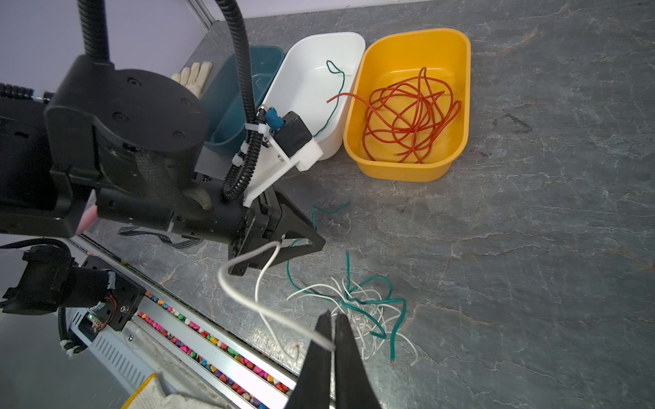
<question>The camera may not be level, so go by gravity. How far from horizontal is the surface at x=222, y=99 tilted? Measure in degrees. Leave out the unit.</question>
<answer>81</answer>
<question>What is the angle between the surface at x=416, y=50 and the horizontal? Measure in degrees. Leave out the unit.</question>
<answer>82</answer>
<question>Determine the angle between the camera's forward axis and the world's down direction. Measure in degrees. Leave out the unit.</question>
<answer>29</answer>
